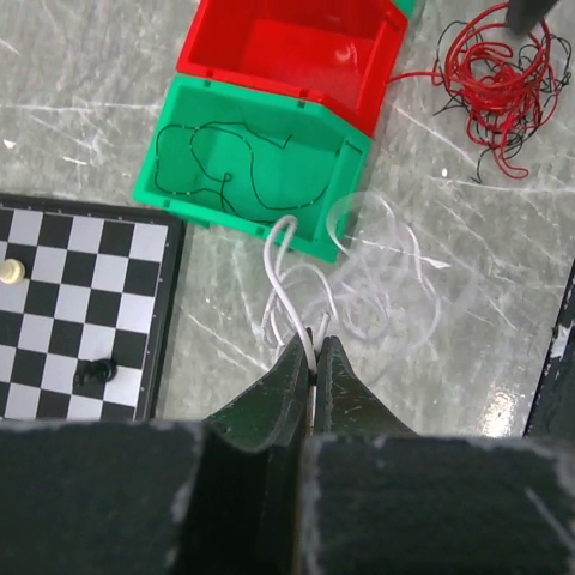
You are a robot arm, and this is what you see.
In image terms, the vertical direction the red tray at pixel (326, 53) must move to reach the adjoining green tray at pixel (238, 158) is down.
Since the red tray at pixel (326, 53) won't move, the adjoining green tray at pixel (238, 158) must go to the right in the image to meet it.
Carrying the chessboard at pixel (92, 300) to the red tray at pixel (326, 53) means a horizontal move to the right in the frame.
Along the image's vertical axis, the red tray at pixel (326, 53) is displaced from the chessboard at pixel (92, 300) in this direction: up.
